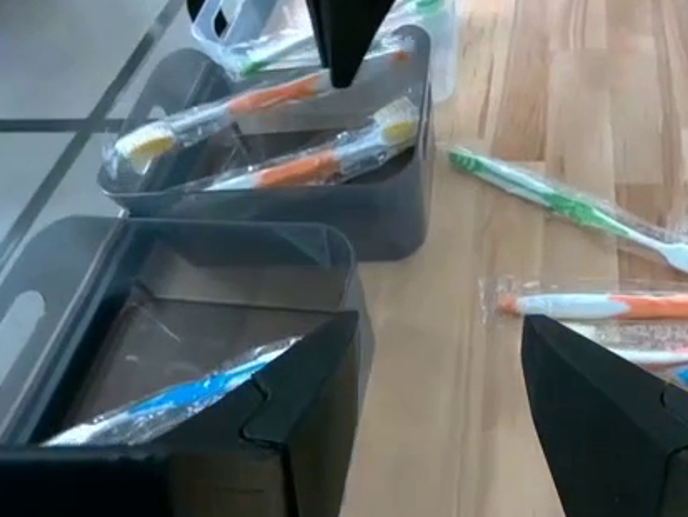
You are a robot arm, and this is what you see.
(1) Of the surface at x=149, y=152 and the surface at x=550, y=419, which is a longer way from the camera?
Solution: the surface at x=149, y=152
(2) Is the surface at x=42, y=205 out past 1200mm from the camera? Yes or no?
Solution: yes
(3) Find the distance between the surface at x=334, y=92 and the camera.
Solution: about 414mm
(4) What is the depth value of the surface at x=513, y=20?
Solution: about 465mm
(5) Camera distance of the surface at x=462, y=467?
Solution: about 272mm
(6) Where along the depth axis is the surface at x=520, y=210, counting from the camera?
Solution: about 349mm
